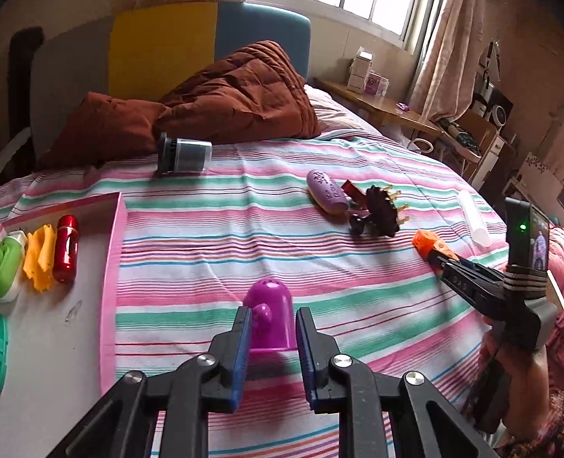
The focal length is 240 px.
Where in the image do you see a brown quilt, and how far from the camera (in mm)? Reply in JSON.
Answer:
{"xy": [235, 94], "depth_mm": 371}

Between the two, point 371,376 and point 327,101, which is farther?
point 327,101

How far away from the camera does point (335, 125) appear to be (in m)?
0.53

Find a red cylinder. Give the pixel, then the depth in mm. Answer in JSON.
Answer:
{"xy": [66, 249], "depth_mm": 146}

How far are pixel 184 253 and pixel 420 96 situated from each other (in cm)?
172.2

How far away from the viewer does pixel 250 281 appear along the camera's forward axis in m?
0.20

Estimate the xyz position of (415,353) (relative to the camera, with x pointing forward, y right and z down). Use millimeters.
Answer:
(170, 121, 107)

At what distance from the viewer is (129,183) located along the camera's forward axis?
256 millimetres

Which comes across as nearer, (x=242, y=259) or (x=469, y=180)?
(x=242, y=259)

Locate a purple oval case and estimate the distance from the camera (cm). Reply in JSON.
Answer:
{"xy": [327, 192], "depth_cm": 28.2}

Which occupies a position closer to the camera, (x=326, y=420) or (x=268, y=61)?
(x=326, y=420)

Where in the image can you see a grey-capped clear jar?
(183, 155)

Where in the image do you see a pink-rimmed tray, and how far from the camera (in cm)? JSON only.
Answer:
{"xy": [111, 275], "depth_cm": 14.4}

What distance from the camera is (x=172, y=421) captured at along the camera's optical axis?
41 millimetres

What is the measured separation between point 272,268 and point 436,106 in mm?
1735

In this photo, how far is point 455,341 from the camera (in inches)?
7.19

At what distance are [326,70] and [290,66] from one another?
2.784ft

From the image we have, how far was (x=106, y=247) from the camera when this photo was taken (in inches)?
7.08

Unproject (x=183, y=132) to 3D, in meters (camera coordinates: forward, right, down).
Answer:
(0.315, -0.141, -0.145)

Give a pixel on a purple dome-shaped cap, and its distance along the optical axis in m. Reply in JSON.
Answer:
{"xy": [270, 314], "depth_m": 0.125}

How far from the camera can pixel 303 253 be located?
0.23 m

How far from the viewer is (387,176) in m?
0.40

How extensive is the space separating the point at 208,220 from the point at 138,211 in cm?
7.9
